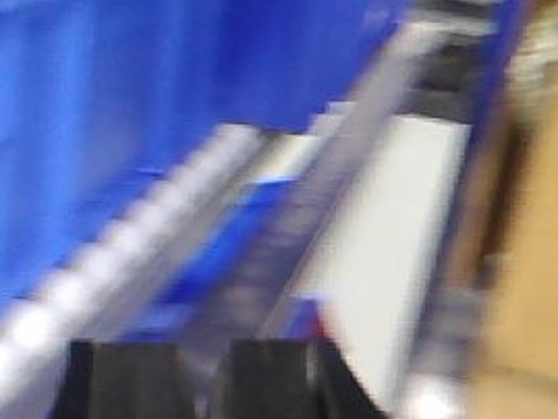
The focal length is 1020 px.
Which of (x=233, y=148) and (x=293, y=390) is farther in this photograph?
(x=233, y=148)

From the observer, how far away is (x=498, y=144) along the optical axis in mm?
401

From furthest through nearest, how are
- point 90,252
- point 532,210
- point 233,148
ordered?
point 233,148, point 90,252, point 532,210

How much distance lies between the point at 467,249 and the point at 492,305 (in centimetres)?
2.6

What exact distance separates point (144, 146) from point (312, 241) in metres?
0.122

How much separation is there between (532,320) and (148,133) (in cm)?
26.0

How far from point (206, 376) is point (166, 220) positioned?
184mm

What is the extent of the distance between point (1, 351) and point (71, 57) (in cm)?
12.4

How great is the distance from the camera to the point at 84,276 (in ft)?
1.586

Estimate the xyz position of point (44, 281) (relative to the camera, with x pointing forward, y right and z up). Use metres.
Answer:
(0.467, -0.107, -0.033)

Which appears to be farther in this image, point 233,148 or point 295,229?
point 233,148

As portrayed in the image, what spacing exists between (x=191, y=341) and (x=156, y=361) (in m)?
0.296

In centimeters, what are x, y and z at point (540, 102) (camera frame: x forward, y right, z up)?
(37.6, 9.3, 3.9)

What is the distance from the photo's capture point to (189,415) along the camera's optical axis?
0.101 m

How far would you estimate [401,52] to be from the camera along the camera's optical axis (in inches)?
38.32

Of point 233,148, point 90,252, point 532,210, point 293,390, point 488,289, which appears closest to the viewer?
point 293,390

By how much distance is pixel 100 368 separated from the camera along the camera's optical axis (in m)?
0.105

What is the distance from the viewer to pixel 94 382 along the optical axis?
4.05 inches

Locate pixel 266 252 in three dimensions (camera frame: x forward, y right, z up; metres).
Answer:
(0.487, -0.006, -0.020)

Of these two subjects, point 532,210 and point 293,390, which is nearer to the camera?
point 293,390

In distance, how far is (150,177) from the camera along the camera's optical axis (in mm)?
576

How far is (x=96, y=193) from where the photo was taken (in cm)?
51.2

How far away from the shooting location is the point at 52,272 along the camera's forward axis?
0.475 meters
